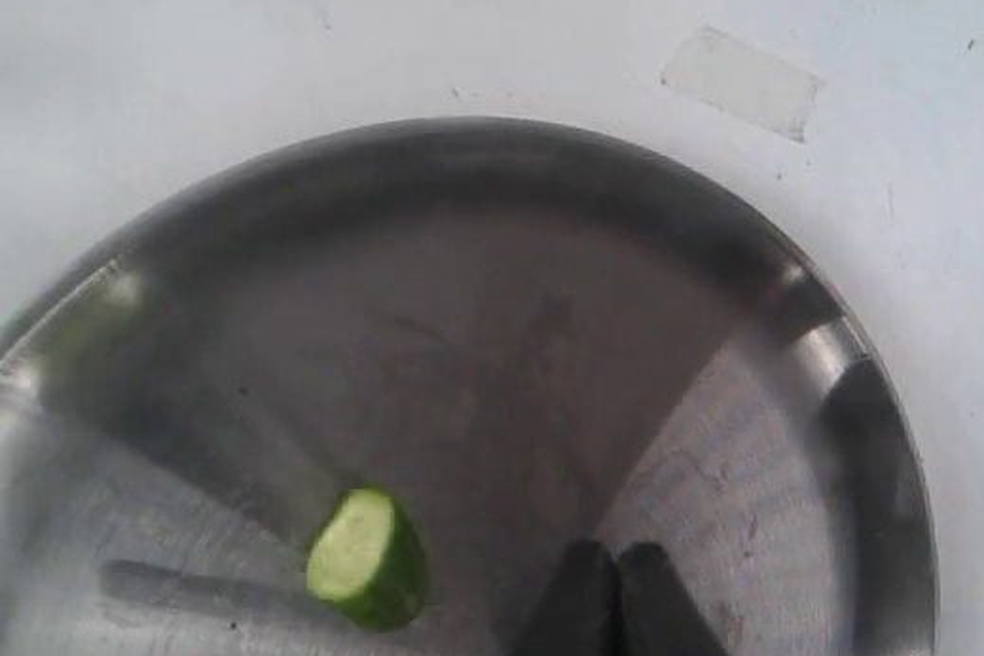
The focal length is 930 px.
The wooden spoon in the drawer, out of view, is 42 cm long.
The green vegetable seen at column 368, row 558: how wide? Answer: I'd put it at 1.1in.
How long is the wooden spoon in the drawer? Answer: 42 cm
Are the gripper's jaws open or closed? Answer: closed
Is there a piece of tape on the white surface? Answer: Yes, there is a piece of tape on the white surface.
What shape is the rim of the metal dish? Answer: round
